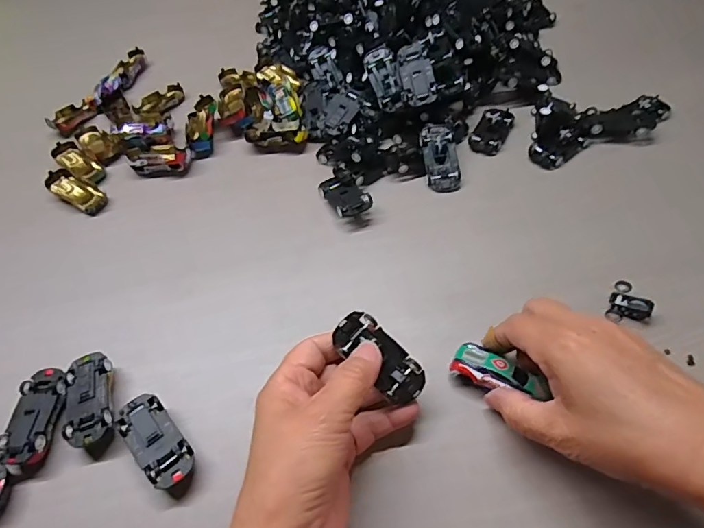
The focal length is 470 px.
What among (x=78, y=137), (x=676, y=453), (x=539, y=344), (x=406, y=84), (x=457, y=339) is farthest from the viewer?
(x=78, y=137)

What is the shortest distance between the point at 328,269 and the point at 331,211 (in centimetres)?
5.7

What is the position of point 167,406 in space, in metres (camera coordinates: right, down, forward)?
(-0.130, 0.100, 0.321)

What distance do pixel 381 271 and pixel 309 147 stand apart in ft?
0.56

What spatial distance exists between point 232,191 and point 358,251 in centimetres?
15.0

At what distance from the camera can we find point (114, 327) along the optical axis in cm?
36.8

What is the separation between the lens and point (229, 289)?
39.3 cm

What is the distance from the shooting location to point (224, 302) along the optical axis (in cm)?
38.6

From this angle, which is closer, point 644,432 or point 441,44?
point 644,432

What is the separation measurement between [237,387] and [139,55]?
471 mm

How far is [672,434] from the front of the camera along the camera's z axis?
21.7 centimetres

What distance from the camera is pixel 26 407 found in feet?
1.01

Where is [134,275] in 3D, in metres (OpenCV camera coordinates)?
(-0.194, 0.010, 0.403)

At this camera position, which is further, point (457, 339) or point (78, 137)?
point (78, 137)

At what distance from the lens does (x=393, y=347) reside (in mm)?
301

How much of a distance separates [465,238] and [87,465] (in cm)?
32.6

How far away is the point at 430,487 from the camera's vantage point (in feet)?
0.97

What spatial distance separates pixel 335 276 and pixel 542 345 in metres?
0.18

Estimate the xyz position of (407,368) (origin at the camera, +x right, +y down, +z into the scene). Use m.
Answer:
(0.035, 0.066, 0.299)

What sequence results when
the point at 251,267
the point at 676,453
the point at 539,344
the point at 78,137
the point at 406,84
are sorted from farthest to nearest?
the point at 78,137 > the point at 406,84 > the point at 251,267 > the point at 539,344 > the point at 676,453

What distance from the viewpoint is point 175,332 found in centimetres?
36.7

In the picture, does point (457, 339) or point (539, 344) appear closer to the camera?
point (539, 344)

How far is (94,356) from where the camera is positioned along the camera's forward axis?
32.7cm
